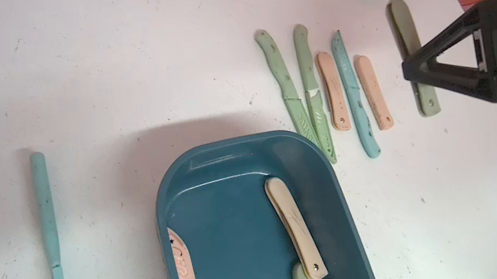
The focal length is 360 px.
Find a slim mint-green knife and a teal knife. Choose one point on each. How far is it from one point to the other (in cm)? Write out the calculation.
Slim mint-green knife: at (262, 38), depth ~ 42.9 cm
Teal knife: at (349, 78), depth ~ 46.1 cm
Gap in the image plane ~ 11.9 cm
Depth gap = 46.1 - 42.9 = 3.2 cm
Distance = sqrt(gap in the image plane**2 + depth gap**2) = sqrt(11.9**2 + 3.2**2) = 12.3 cm
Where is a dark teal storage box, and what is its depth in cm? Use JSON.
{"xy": [211, 200], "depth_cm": 33.2}
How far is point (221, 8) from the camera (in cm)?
42.6
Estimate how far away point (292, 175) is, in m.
0.353
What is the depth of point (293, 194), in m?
0.361
